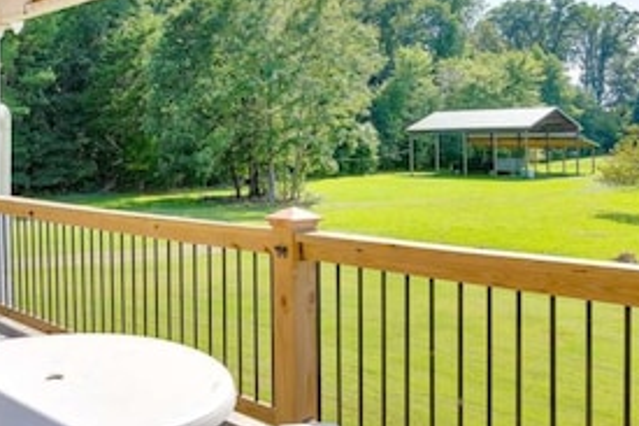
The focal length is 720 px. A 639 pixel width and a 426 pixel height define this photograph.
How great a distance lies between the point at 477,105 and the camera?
3516 centimetres

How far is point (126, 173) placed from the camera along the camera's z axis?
24606 mm

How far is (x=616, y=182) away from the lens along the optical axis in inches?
872

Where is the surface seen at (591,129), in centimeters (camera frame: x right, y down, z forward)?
(1285, -430, 3934)

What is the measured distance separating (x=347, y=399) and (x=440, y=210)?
15.4 m

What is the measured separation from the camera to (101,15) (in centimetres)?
2386

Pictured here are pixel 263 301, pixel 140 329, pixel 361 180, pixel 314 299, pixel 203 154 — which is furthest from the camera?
pixel 361 180

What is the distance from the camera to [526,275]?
265 centimetres

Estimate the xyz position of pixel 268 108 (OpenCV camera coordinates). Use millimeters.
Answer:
(-1521, -3013, 20829)

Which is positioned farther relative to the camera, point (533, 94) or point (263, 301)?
point (533, 94)

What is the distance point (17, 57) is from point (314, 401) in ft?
70.6

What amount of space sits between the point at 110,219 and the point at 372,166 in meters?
25.4

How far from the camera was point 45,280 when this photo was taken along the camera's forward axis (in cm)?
541

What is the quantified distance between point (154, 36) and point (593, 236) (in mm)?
13103

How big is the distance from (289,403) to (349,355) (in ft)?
12.8

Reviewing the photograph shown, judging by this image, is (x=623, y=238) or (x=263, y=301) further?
(x=623, y=238)

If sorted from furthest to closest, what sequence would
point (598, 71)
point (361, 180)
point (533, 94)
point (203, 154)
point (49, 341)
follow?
point (598, 71), point (533, 94), point (361, 180), point (203, 154), point (49, 341)

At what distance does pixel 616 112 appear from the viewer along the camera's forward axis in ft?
134

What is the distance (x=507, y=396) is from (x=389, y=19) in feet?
112

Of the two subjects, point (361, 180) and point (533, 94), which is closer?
point (361, 180)

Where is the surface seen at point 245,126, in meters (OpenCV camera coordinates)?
(-2.21, -2.51, 21.02)

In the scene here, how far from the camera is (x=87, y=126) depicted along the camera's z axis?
931 inches

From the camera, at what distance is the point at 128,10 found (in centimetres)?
2423
